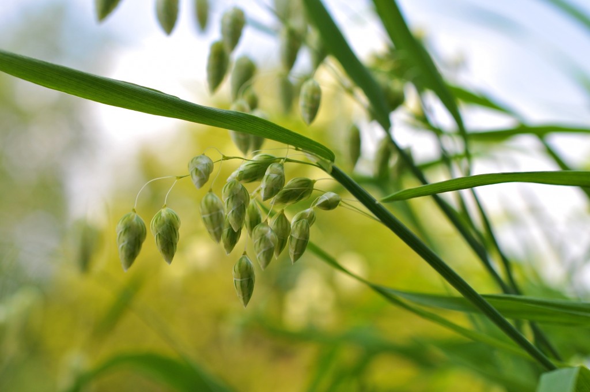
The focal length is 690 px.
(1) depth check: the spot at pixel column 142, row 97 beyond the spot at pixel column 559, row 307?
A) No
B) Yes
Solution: A)
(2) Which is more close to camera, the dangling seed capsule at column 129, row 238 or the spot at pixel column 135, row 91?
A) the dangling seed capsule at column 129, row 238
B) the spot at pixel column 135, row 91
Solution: B)
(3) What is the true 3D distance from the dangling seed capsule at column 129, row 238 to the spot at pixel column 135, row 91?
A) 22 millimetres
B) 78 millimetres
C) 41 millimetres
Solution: C)
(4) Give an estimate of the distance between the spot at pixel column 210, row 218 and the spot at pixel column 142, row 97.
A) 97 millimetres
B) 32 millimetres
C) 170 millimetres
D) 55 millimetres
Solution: B)
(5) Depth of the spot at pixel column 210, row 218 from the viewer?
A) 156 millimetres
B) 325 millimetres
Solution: A)
